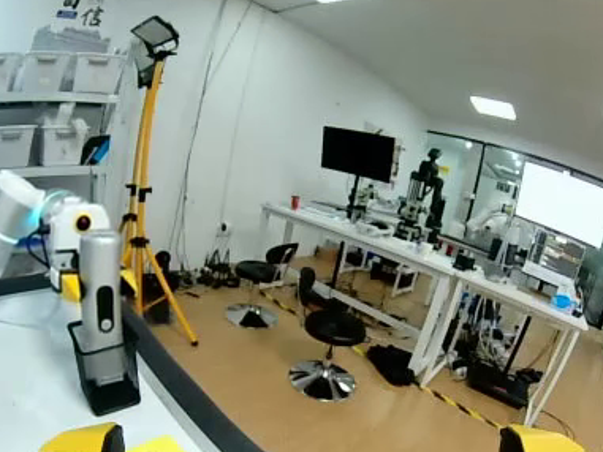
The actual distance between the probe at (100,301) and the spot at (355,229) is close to 2.0 m.
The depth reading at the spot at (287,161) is 3.5 m.
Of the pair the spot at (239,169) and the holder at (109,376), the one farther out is the spot at (239,169).
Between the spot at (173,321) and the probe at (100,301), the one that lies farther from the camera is the spot at (173,321).
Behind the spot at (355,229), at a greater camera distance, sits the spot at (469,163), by 3.0 m.
